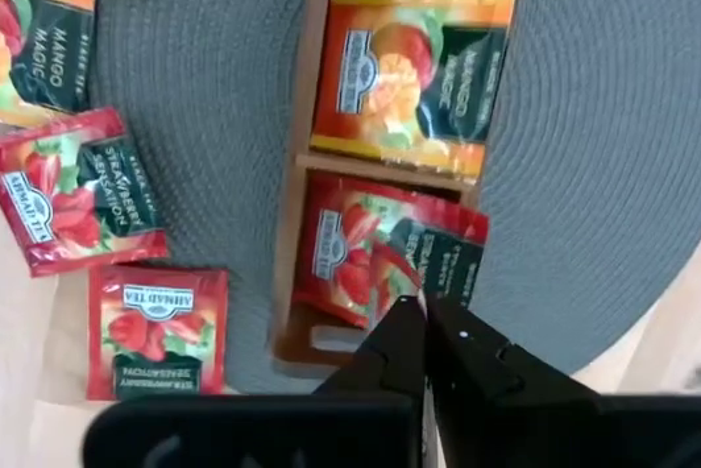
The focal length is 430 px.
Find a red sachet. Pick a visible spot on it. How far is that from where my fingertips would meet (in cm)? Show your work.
Where the fingertips would meet: at (423, 307), depth ≈ 10.9 cm
Red sachet: at (65, 172), depth ≈ 18.3 cm
Ahead = object depth − fingertip depth = 18.3 − 10.9 = 7.4 cm
Right of the fingertips ≈ -14.7 cm
Down from the fingertips ≈ -4.5 cm
Distance = √(ahead² + right² + down²) = √(7.4² + (-14.7)² + (-4.5)²) = 17.1 cm
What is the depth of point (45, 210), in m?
0.19
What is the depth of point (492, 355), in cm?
7.1
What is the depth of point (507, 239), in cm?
23.4
